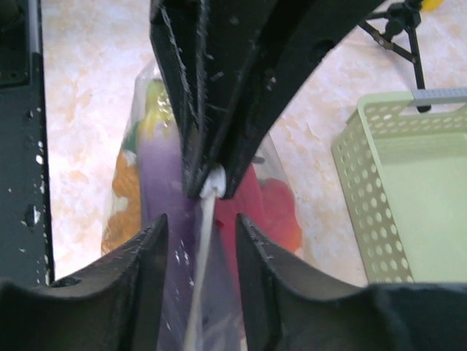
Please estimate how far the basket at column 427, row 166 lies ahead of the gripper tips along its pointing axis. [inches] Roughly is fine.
7 inches
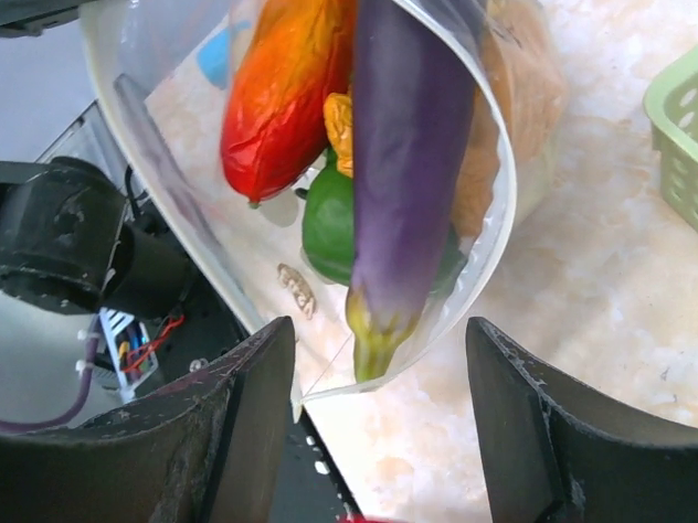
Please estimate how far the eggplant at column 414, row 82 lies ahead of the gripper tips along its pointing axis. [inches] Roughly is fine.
3 inches
